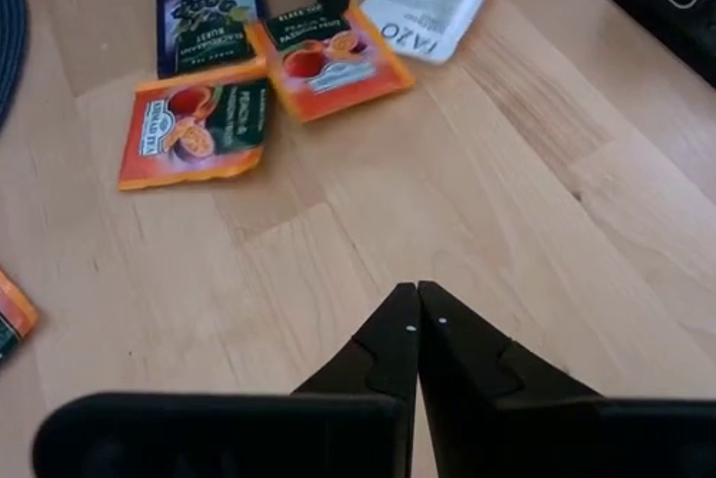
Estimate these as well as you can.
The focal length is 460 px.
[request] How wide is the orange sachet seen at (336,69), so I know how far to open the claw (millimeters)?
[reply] 62
